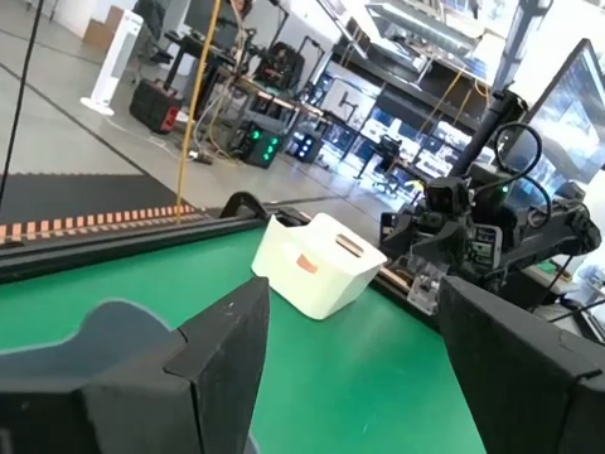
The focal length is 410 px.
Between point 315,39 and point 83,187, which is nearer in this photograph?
point 83,187

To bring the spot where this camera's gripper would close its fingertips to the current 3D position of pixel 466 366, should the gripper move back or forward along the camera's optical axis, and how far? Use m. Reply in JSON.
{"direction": "back", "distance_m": 0.021}

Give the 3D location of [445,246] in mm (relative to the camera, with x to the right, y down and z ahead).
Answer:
(184, 25, 521)

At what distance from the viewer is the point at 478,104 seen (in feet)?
14.94

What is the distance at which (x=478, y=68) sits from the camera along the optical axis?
451.2 cm

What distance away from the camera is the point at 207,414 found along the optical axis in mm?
63

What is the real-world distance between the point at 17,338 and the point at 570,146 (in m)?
1.41

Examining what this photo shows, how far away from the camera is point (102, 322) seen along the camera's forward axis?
23.7 cm

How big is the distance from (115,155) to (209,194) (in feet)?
2.33

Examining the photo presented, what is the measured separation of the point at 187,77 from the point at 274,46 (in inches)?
47.28

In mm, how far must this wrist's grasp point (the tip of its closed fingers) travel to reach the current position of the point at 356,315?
502

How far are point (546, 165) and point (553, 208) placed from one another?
1.902 feet

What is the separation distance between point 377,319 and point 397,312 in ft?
0.28

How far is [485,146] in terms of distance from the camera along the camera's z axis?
48.25 inches

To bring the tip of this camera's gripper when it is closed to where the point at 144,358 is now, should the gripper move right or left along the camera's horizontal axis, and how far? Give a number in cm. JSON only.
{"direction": "left", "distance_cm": 3.8}

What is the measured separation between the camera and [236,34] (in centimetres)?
413.8

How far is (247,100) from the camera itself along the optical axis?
14.124ft

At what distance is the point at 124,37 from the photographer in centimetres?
352.9

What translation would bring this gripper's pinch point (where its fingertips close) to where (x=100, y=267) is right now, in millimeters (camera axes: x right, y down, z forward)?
(-204, 19, 280)

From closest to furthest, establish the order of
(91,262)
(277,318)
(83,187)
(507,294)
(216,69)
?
(91,262) → (277,318) → (507,294) → (83,187) → (216,69)

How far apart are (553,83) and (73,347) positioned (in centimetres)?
115.6

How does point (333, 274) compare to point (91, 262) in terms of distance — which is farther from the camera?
point (333, 274)

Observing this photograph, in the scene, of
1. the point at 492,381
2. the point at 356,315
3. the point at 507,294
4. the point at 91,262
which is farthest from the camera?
the point at 507,294

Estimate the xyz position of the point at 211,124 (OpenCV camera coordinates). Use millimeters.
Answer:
(-896, -1009, 4054)

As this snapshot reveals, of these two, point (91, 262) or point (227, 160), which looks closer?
point (91, 262)

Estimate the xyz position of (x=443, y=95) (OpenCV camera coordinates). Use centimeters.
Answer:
(163.1, -152.7, 469.1)

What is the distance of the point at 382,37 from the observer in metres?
4.82
